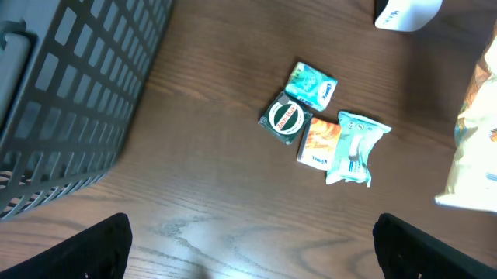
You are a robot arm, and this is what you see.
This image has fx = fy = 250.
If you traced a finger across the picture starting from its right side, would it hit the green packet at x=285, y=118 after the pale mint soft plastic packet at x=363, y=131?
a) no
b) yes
b)
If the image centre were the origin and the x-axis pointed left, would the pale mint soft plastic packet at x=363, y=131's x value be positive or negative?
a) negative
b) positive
a)
